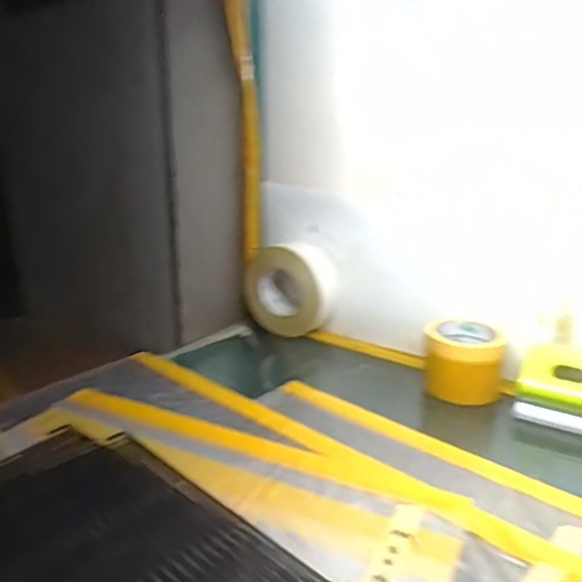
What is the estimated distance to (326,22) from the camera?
0.808 meters

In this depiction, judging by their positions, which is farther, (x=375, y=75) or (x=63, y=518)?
(x=375, y=75)

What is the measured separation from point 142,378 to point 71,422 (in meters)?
0.133

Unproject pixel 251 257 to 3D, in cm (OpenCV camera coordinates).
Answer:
(-6.5, -5.6, 94.5)

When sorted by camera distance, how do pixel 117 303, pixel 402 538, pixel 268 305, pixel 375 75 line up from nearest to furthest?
pixel 402 538 → pixel 375 75 → pixel 268 305 → pixel 117 303

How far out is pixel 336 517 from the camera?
0.507 meters

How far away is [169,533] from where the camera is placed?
1.651 ft

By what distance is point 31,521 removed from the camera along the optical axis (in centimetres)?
50.6

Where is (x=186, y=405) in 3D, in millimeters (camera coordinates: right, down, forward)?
(-127, 139, 696)

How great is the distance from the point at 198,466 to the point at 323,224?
0.459 metres

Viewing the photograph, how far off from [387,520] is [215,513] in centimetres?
15.2

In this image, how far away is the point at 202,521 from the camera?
1.663ft

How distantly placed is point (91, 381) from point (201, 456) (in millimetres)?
290

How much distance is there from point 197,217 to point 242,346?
426 millimetres

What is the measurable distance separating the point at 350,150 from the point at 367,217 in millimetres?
108

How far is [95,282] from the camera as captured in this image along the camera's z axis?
152.7 centimetres

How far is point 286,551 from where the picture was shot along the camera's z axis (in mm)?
472

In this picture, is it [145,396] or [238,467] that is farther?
[145,396]

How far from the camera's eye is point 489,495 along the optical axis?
52.8 cm

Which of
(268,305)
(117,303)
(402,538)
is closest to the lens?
(402,538)

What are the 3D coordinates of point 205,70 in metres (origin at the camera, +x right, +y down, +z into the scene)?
(-0.158, -0.411, 1.071)

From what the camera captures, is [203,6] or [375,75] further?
[203,6]

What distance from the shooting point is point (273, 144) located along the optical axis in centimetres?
90.5
